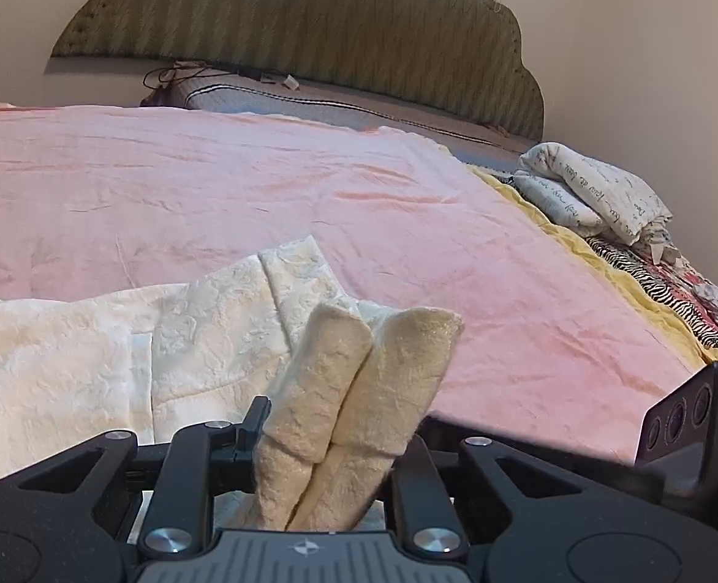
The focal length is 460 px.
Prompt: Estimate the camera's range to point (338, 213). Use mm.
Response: 484

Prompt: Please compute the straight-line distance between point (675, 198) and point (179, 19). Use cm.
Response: 195

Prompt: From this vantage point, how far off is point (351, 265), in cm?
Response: 40

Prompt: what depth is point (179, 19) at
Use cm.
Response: 111

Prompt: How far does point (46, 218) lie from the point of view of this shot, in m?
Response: 0.31

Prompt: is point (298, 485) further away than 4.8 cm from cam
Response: yes

